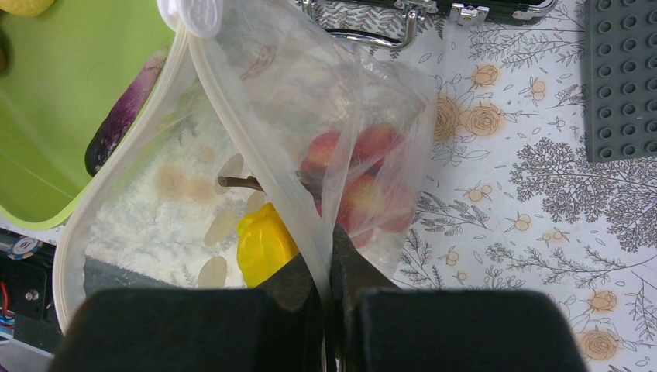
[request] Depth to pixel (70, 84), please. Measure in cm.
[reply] Roughly 38.9 cm.
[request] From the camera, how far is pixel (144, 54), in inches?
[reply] It's 14.3 in away.
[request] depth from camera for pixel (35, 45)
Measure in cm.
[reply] I'd say 39.6 cm.
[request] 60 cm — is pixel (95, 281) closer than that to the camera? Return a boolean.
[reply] True
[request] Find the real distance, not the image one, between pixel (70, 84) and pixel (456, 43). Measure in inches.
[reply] Somewhere around 16.9 in.
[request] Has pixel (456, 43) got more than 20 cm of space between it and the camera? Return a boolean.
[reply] True
